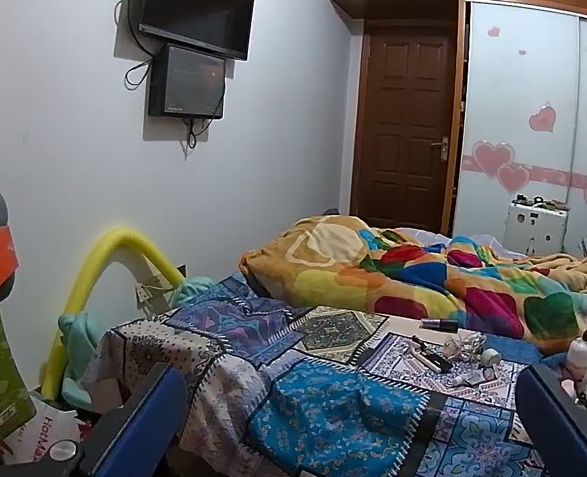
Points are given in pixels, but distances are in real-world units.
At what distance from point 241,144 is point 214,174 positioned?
0.28 metres

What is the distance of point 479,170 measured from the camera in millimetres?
2369

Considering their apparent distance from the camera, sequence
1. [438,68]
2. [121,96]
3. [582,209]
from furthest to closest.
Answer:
[438,68]
[582,209]
[121,96]

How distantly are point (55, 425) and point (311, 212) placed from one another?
7.991ft

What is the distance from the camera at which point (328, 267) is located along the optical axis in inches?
43.40

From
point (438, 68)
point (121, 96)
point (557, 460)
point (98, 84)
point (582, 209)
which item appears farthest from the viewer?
point (438, 68)

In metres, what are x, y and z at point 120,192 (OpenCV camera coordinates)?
(-0.668, -0.180, 1.405)

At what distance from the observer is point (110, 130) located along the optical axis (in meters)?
1.30

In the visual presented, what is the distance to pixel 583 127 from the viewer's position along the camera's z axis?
2.00m

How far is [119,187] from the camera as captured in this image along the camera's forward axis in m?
1.40

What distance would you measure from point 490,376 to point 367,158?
2.87 m

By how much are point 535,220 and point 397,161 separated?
1.46 m

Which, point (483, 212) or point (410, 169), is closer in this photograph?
point (483, 212)

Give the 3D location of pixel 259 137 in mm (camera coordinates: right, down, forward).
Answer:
(-206, -581, 2215)

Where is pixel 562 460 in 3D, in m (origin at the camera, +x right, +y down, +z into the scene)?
(0.064, 0.055, 0.068)

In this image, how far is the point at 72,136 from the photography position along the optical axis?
3.797 ft

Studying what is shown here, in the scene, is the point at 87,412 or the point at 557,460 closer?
the point at 557,460

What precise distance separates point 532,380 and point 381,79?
135.02 inches

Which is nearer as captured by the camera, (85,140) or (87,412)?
(87,412)

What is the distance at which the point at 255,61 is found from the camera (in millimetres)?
2034

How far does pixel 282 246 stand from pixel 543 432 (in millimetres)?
1163

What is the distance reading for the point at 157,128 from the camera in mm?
1517

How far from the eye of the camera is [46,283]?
1.13 metres
